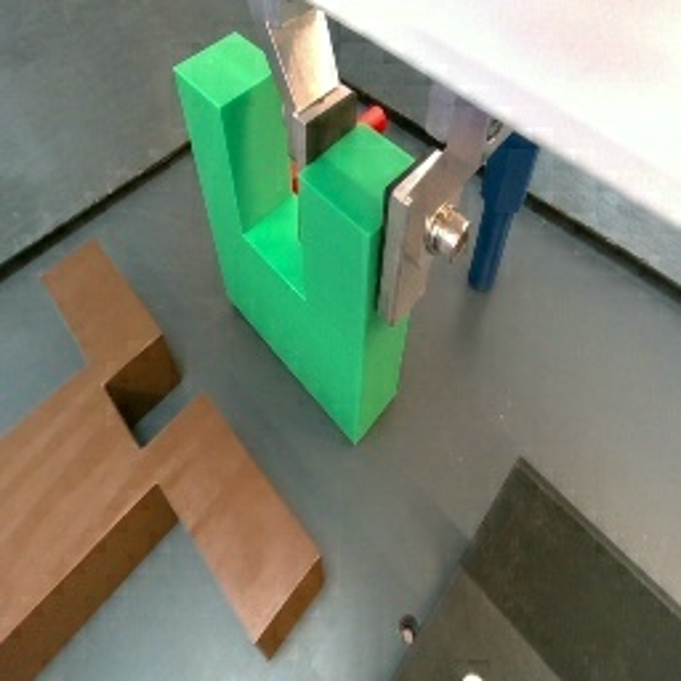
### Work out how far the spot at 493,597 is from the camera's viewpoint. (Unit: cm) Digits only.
15.7

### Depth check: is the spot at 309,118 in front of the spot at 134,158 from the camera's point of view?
yes

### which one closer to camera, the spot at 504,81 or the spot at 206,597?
spot at 504,81

